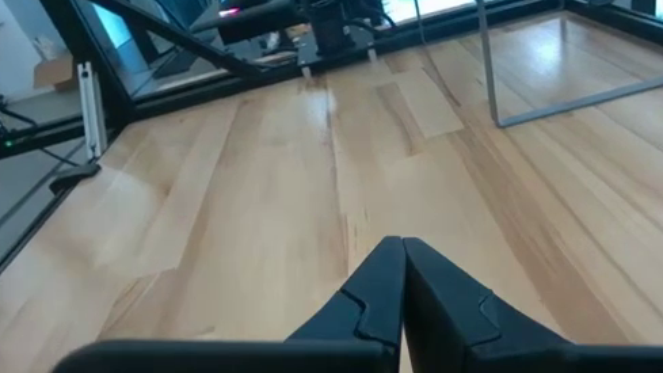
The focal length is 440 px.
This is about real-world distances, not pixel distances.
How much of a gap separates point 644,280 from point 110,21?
0.818 metres

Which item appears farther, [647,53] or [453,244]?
[647,53]

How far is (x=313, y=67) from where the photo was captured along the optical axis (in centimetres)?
68.4

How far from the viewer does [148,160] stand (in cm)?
58.0

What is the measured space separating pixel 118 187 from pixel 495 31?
562mm

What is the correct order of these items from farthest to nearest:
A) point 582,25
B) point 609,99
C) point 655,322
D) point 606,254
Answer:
point 582,25 > point 609,99 > point 606,254 > point 655,322

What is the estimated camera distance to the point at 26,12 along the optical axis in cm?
376.2

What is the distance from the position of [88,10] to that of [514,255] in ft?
2.253

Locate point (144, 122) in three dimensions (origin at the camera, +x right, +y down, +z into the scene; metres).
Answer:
(-0.297, -0.103, 0.724)

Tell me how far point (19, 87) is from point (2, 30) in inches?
18.20

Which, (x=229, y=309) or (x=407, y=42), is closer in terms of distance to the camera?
(x=229, y=309)

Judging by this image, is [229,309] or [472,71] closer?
[229,309]

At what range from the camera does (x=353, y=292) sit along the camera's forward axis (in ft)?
0.244

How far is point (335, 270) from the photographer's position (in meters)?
0.314

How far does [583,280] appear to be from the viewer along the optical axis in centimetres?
24.6

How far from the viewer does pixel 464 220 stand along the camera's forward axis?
319 millimetres

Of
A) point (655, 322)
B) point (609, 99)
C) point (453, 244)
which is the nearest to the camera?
point (655, 322)

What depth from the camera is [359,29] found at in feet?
2.364

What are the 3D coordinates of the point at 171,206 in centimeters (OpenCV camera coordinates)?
(-16.0, 2.0, 45.8)

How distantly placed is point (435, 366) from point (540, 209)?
269 millimetres

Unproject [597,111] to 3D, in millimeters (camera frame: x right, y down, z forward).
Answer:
(249, -70, 389)

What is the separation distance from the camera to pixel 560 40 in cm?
55.1

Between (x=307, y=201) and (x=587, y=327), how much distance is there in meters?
0.243
